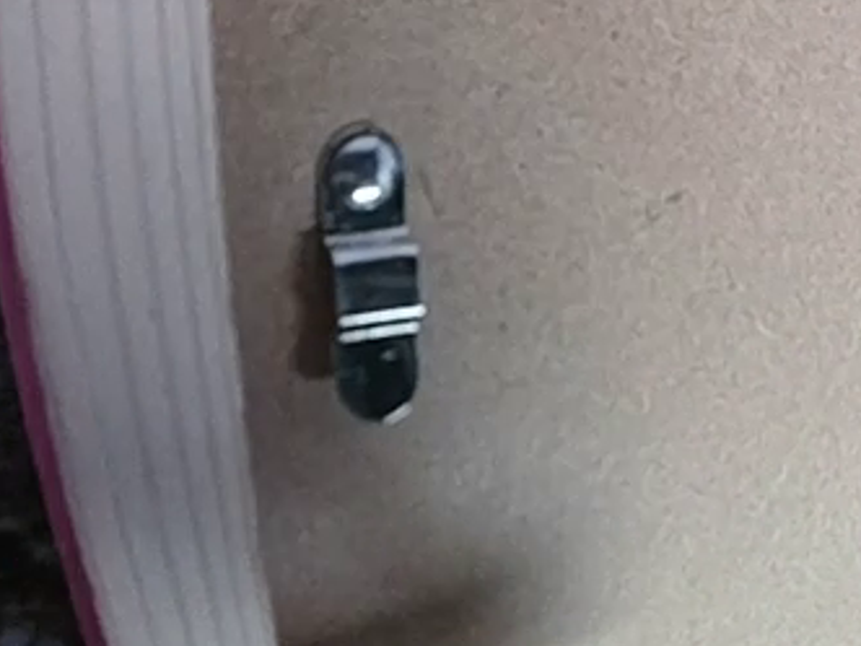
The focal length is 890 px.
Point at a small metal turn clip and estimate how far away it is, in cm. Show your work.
Position in the image: (372, 252)
Edge pixels: (355, 125), (390, 421)
Span in pixels = √((390 − 355)² + (421 − 125)²) = 298 px
Real span ≈ 3.0 cm
Distance = focal length × real span / span in pixels = 890 × 3.0 / 298 = 9.0 cm
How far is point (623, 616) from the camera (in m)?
0.129
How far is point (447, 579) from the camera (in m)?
0.105
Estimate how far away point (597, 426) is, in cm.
11.1
